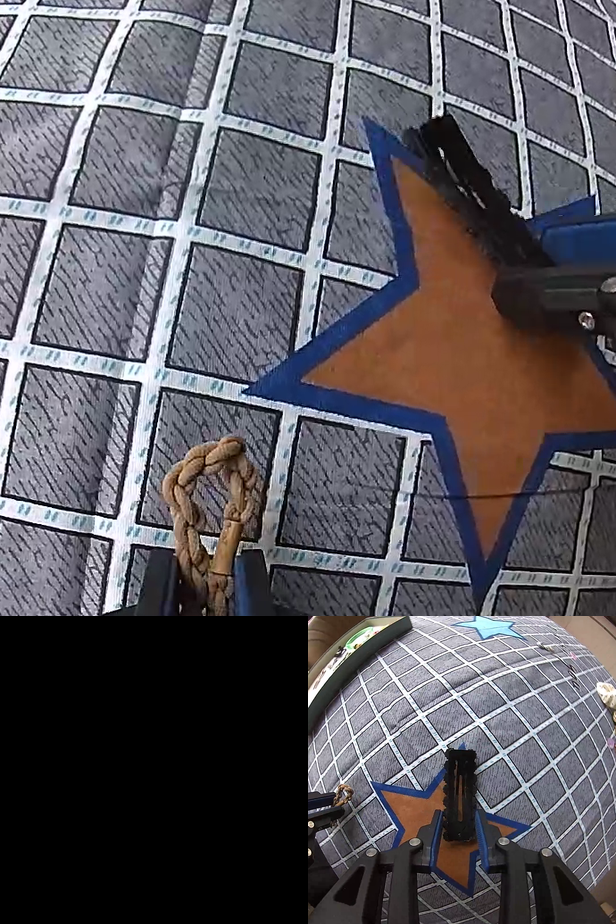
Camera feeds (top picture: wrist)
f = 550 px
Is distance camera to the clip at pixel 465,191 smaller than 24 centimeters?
yes
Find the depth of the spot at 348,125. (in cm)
18.6 centimeters
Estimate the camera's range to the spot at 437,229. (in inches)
7.2 inches
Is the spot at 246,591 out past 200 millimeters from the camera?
no
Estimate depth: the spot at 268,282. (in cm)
16.2 centimeters
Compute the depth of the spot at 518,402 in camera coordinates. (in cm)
17.6 centimeters
